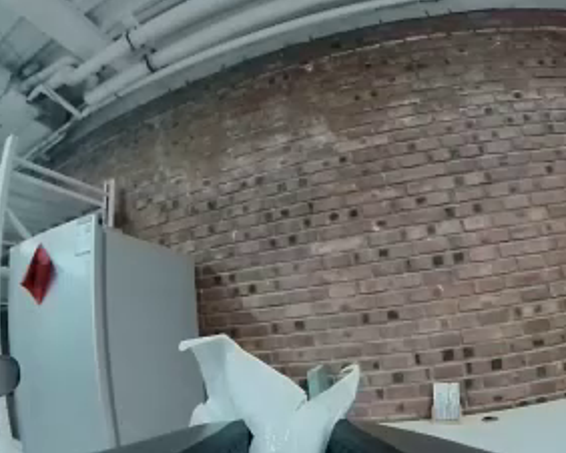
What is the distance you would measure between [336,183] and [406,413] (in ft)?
3.049

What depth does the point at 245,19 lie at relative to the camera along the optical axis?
4.109 feet

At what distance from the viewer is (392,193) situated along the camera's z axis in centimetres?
114.2

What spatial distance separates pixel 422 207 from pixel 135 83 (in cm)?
149.4

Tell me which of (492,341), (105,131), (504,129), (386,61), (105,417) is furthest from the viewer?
(105,131)

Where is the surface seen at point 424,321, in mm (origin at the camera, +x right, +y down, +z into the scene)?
(511, 335, 991)

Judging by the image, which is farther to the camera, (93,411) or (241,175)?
(241,175)

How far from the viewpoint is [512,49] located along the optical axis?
1.135 meters

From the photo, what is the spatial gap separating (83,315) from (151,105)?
52.65 inches

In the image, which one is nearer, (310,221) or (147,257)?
(147,257)

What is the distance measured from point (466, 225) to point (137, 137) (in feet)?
5.524

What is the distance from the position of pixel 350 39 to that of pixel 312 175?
753 mm

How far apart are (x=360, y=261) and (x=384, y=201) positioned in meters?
0.254

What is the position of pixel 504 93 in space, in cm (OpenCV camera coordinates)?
(93.7, -60.4, 109.9)

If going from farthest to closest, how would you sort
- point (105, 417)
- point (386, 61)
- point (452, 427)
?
point (386, 61), point (452, 427), point (105, 417)

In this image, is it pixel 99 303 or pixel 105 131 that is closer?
pixel 99 303

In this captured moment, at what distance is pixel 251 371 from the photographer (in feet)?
0.344

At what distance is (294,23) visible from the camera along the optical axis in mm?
1276

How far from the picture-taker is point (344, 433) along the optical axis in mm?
84

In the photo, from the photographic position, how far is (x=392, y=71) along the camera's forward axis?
1.274 metres

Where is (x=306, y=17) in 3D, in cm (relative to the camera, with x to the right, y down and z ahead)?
(9.5, -95.5, 126.7)

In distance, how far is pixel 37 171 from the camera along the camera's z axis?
112.5 centimetres

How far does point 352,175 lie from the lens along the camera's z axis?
1.207 meters
